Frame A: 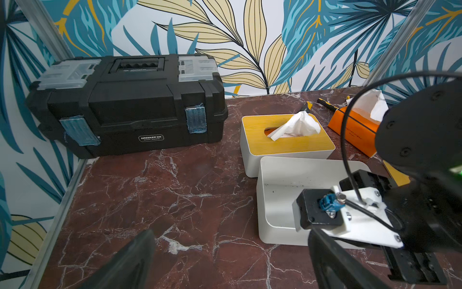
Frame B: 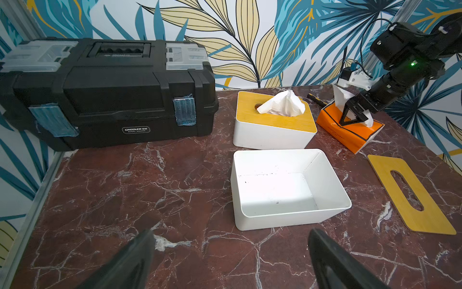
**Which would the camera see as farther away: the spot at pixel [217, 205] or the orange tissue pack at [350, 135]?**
orange tissue pack at [350, 135]

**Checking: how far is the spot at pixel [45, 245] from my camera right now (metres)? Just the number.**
0.287

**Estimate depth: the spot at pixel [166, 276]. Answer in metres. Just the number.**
0.280

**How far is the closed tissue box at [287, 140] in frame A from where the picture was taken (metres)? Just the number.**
0.390

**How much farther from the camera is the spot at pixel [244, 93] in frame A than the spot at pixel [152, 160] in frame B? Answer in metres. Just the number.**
0.279

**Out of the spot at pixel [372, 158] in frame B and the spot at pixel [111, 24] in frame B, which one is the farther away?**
spot at pixel [372, 158] in frame B

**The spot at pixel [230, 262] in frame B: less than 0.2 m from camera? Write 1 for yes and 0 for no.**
0

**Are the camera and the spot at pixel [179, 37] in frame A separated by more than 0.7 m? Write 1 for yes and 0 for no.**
0

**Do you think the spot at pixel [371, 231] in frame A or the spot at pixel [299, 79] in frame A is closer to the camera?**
spot at pixel [371, 231] in frame A

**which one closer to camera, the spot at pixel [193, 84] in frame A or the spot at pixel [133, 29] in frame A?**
spot at pixel [193, 84] in frame A

